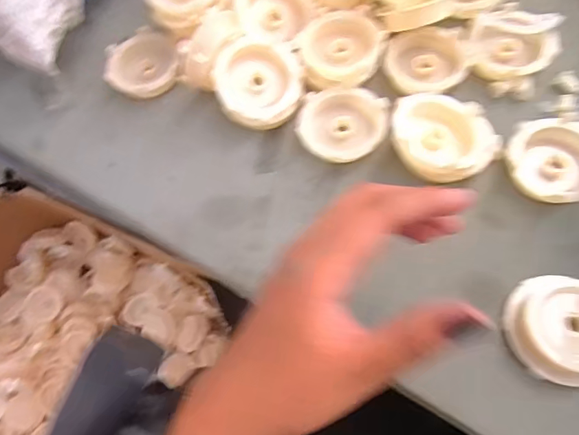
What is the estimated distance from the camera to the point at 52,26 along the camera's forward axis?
31.9 cm

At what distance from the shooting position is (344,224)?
0.174m

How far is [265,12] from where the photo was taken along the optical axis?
1.088ft

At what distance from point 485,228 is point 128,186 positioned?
246 millimetres

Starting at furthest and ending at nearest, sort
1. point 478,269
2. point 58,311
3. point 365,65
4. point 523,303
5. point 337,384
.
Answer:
point 58,311
point 365,65
point 478,269
point 523,303
point 337,384

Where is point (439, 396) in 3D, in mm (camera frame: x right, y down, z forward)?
(82, 97, 241)

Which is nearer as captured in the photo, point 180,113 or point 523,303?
point 523,303

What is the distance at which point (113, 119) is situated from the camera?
1.138 ft

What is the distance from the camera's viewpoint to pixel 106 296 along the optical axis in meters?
0.760

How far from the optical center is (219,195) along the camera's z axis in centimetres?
30.9

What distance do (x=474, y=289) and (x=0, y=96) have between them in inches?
15.65

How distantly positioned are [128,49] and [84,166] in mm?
101

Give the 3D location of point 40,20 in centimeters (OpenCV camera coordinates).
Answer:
(-17.3, -13.7, 31.0)

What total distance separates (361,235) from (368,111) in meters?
0.159

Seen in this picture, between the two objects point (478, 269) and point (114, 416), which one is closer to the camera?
point (114, 416)

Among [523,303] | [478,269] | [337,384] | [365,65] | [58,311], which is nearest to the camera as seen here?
[337,384]

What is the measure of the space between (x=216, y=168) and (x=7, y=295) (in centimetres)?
65.4

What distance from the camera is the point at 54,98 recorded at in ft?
1.170

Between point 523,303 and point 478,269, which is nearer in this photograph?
point 523,303

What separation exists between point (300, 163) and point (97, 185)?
15.0 cm

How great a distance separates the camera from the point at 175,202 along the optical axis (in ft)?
1.029

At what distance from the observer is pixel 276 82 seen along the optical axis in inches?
12.67

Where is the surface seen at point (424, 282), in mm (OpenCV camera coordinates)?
(81, 39, 266)
